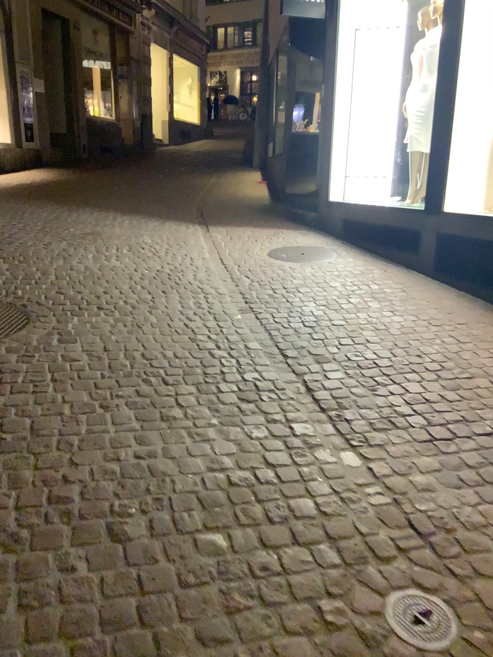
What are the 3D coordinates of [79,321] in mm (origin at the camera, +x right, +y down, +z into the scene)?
(-1011, -3, 3330)

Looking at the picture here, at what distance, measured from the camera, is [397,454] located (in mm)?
2291

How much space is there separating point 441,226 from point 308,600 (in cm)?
389

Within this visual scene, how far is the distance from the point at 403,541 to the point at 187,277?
9.96 ft

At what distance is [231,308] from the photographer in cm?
387

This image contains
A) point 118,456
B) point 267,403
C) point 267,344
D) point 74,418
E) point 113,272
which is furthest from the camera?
point 113,272

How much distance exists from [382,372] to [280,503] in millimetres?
1301

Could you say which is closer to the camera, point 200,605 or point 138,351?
point 200,605

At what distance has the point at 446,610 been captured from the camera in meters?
1.57

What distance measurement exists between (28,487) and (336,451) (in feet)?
3.93

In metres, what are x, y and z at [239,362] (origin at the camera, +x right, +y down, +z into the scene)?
(-0.04, 0.23, 3.05)

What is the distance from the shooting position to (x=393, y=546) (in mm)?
1792

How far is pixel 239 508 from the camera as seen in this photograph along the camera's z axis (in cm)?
189

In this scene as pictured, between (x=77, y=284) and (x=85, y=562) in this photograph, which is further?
(x=77, y=284)

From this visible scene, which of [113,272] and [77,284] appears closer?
[77,284]

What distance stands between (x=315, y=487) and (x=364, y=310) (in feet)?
6.84

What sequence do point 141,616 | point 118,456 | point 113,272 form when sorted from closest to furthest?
point 141,616
point 118,456
point 113,272

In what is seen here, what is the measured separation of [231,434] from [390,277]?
284 cm

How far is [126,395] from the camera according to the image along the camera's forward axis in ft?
8.38

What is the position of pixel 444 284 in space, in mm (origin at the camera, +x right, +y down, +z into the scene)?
(1667, -306, 4586)

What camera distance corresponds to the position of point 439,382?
2.93 metres

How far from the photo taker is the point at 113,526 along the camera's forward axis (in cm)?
174

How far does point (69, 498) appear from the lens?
1.84m
